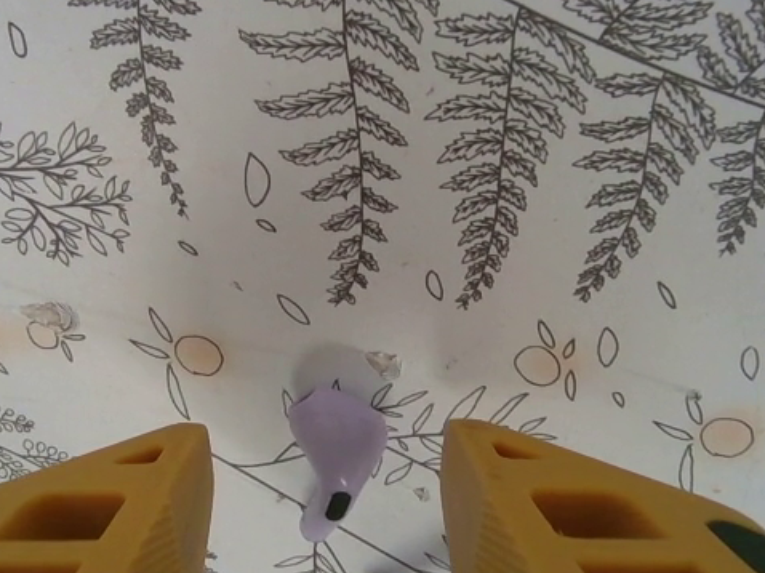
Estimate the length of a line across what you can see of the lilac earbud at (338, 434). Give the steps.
Real size ≈ 2.1 cm
Edges: (333, 389), (347, 513)
Size in the image = √((347 − 333)² + (513 − 389)²) = 125 px
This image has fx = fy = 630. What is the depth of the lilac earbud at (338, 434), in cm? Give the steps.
Distance from the camera = focal length × real size ÷ size in the image = 630 × 2.1 ÷ 125 = 10.6 cm
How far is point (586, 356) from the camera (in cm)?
10.1
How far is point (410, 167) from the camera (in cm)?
9.3
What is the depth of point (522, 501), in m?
0.068
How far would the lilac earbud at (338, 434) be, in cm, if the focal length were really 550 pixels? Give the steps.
Distance from the camera = focal length × real size ÷ size in the image = 550 × 2.1 ÷ 125 = 9.2 cm
